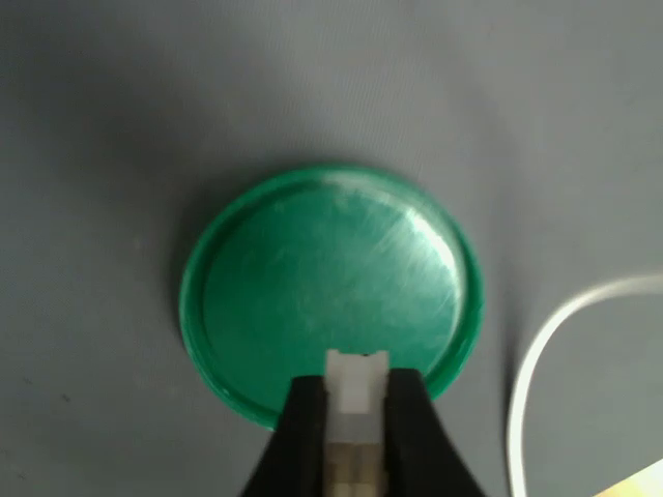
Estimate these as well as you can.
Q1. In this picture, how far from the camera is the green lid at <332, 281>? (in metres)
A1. Approx. 0.180 metres

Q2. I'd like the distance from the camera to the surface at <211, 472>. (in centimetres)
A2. Approx. 20.6 centimetres

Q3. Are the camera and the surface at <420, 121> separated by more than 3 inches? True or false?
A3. True

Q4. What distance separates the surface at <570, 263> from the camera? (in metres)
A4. Approx. 0.185 metres

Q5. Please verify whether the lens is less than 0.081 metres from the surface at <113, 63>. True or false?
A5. False

